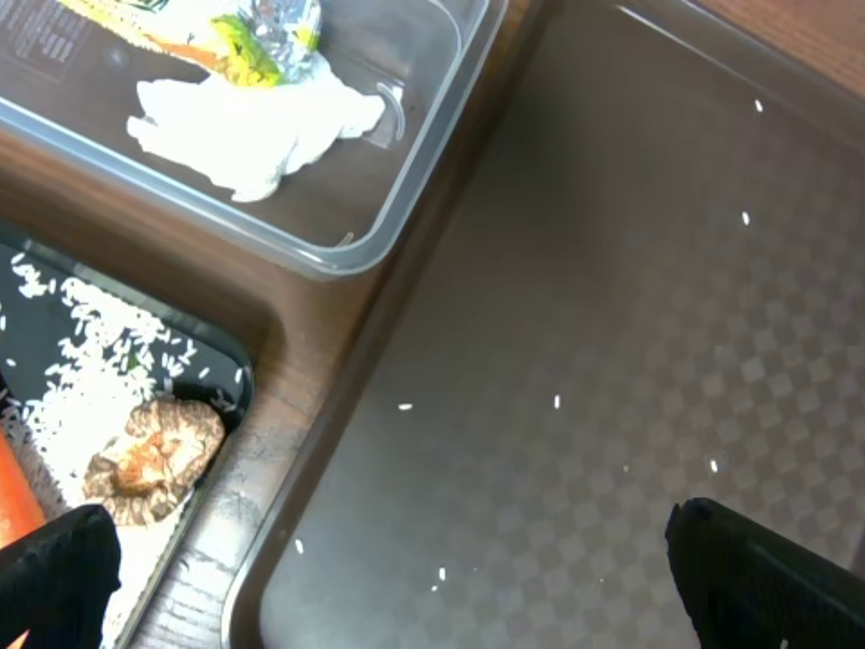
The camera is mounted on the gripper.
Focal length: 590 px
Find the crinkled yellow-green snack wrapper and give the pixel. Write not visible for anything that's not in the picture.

(238, 27)

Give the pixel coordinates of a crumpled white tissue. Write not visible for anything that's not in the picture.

(256, 132)

